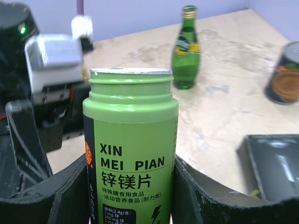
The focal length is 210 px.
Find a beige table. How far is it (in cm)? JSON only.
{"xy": [224, 117], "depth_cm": 46.1}
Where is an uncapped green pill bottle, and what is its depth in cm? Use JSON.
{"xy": [131, 122], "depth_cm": 8.7}
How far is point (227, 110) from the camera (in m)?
0.472
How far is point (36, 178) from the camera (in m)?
0.241
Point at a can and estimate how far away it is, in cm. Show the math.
Location: (284, 71)
Edges: (281, 52), (281, 103)
Span in the image = 103 - 52 = 51 px
Real span ≈ 10.7 cm
Depth = focal length * real span / span in the image = 210 * 10.7 / 51 = 44.1 cm
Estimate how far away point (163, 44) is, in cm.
66.3
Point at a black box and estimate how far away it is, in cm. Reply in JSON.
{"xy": [272, 165], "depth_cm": 32.9}
